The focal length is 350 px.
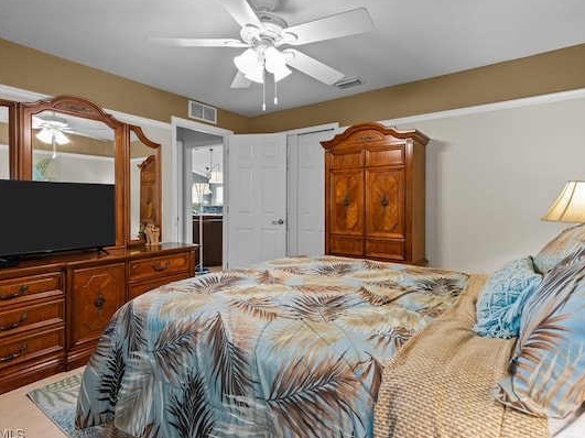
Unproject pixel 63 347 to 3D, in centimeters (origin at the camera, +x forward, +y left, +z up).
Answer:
(265, 169, -95)

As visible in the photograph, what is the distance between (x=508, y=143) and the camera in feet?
10.6

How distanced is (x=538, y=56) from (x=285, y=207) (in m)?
3.09

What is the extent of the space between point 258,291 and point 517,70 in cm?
316

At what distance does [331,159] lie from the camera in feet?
12.6

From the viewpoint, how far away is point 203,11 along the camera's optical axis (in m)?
2.39

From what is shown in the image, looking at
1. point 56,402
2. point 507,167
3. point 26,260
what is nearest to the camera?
point 56,402

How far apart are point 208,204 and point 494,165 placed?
671cm

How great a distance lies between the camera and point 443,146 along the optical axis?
11.8ft

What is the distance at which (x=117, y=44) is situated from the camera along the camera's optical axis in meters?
2.92

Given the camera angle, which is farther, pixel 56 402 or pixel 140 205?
pixel 140 205

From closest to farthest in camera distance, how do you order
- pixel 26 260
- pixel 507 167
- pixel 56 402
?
1. pixel 56 402
2. pixel 26 260
3. pixel 507 167

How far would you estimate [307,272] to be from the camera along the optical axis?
2260 millimetres

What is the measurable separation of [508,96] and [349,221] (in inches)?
74.9

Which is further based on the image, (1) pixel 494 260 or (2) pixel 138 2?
(1) pixel 494 260

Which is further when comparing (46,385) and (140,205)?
(140,205)

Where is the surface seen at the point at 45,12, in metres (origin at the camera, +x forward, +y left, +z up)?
(2.47, 1.72, 1.44)

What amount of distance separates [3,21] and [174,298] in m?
2.57

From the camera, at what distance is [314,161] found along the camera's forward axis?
4.58 metres

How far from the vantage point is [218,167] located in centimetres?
867

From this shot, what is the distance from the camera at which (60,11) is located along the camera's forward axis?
2.45 meters

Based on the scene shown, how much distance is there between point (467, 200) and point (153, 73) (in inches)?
134

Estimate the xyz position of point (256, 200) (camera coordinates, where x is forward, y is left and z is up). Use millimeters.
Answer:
(4771, 489, 249)
